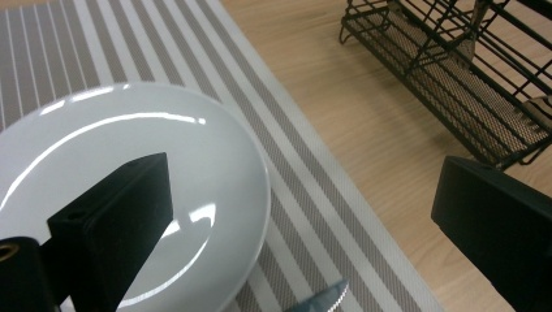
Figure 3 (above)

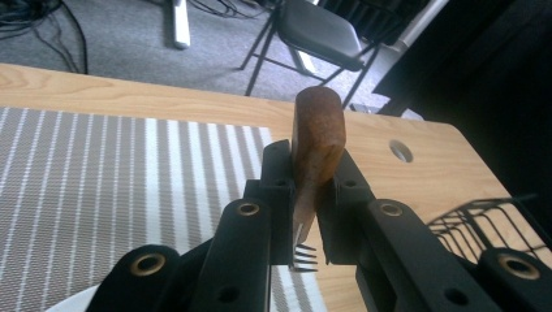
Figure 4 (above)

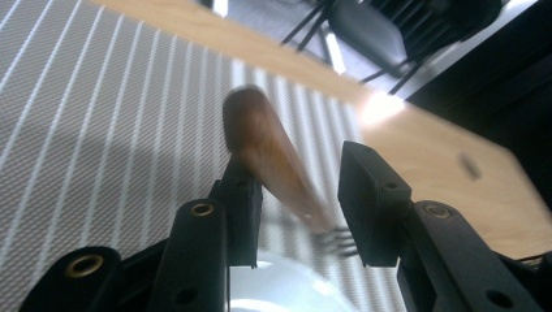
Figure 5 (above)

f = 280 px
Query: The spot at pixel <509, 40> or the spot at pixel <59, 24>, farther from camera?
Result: The spot at pixel <509, 40>
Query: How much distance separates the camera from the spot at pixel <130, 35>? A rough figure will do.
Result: 204 millimeters
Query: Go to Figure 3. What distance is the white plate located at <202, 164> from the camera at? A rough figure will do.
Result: 220 millimeters
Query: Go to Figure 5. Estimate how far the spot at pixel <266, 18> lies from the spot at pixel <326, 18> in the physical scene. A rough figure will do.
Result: 657 millimeters
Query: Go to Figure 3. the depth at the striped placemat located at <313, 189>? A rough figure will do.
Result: 220 millimeters
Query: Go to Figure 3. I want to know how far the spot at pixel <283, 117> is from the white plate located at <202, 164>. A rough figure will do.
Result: 83 millimeters
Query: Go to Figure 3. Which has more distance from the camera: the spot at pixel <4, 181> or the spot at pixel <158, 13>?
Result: The spot at pixel <158, 13>
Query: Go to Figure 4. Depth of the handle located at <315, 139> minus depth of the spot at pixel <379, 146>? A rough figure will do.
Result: -392 millimeters
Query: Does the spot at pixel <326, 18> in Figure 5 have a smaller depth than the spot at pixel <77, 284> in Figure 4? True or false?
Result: False
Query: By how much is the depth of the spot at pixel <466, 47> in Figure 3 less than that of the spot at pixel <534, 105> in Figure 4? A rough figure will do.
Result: 920 millimeters
